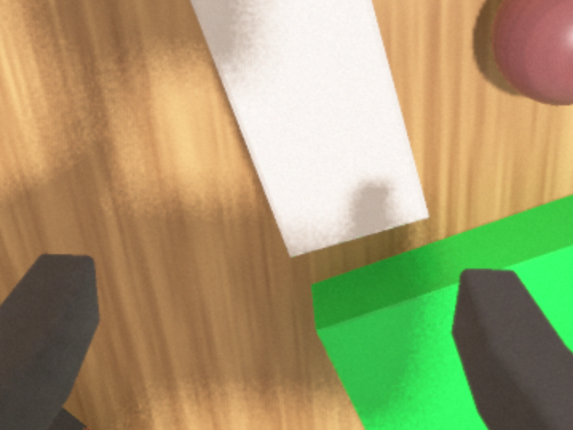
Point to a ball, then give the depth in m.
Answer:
[565,34], 0.206 m

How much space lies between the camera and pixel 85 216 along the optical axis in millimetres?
278

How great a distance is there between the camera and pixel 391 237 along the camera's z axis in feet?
0.943

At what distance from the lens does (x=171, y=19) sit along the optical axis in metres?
0.240

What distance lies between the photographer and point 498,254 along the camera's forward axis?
0.878 feet

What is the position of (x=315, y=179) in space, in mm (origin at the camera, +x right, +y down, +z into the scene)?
(8, -10, 206)

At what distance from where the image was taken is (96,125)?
25.9cm

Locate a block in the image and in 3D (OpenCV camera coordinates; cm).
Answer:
[307, 72], at (0.5, -3.7, 19.0)

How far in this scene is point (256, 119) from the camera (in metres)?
0.196

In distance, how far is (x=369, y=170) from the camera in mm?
205

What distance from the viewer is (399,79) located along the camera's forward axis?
254 millimetres
